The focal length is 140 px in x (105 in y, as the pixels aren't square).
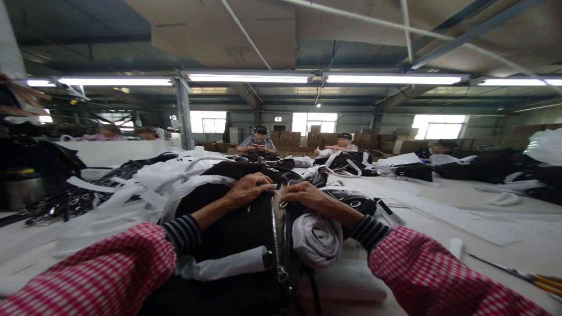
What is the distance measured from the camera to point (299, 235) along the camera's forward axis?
8.57 inches

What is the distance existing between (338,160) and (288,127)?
16.848 feet

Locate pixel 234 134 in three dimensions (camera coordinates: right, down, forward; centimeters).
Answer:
(-242.0, -147.3, 693.8)

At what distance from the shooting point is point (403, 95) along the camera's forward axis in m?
4.609

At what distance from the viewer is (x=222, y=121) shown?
784.5 cm

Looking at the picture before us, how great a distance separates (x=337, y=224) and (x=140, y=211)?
0.588m

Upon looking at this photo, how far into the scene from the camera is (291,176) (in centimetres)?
45.7

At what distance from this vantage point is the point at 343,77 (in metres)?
1.193

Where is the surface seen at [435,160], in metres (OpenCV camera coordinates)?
(1.766, 0.052, 1.570)

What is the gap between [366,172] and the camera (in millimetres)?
1065

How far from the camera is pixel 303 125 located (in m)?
6.267

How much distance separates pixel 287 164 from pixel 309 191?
0.854 meters

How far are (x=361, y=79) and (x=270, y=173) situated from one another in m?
1.603

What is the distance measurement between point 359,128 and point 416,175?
268.53 inches

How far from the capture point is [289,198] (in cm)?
29.9

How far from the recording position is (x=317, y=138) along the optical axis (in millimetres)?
5920

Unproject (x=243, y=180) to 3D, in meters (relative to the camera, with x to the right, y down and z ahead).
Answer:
(-0.086, 0.071, 0.308)
